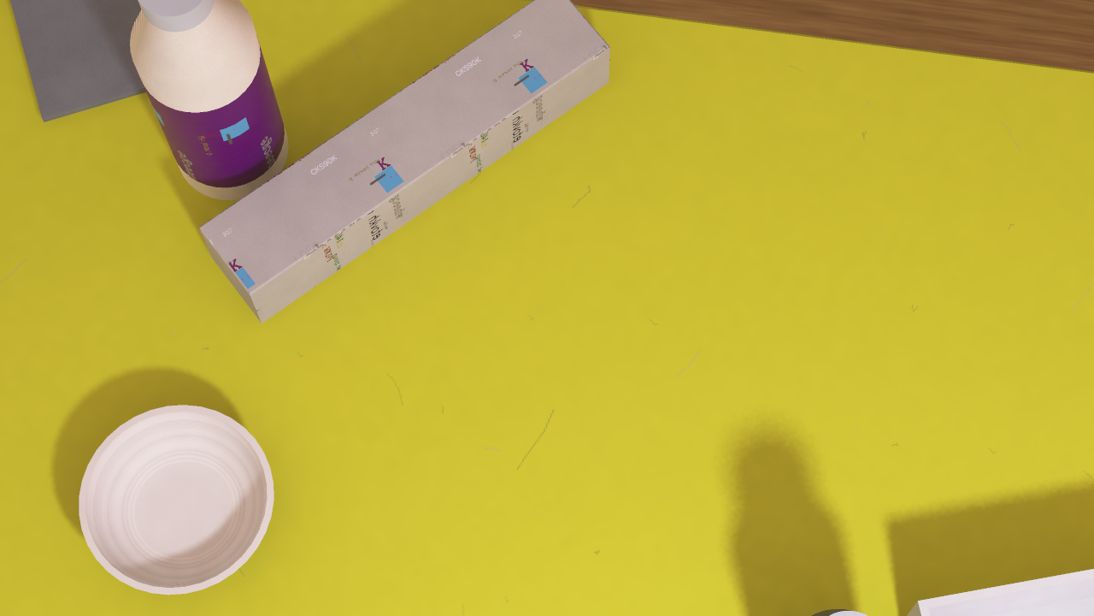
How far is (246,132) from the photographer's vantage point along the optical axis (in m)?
0.91

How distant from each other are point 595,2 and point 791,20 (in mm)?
189

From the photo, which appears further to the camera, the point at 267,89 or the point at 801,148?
the point at 801,148

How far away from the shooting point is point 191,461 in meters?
0.92

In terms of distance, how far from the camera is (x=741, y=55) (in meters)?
0.99

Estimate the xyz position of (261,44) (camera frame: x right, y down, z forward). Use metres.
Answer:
(-0.136, -0.126, 0.994)

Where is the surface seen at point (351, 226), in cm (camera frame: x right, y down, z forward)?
(-8.7, -3.6, 92.1)

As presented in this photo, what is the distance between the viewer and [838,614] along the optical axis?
79.5 centimetres

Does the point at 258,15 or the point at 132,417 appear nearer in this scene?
the point at 132,417

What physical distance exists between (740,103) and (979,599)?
0.27m

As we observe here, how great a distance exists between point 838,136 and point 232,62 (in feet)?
0.96

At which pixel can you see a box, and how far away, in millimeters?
(407, 154), 931 millimeters

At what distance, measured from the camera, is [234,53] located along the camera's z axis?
85.9 cm

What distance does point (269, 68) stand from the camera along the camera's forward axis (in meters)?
0.99

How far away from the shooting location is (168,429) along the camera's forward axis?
0.91m

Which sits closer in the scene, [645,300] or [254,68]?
[254,68]

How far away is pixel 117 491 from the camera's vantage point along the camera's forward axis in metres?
0.91

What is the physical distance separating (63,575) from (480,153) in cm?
26.4
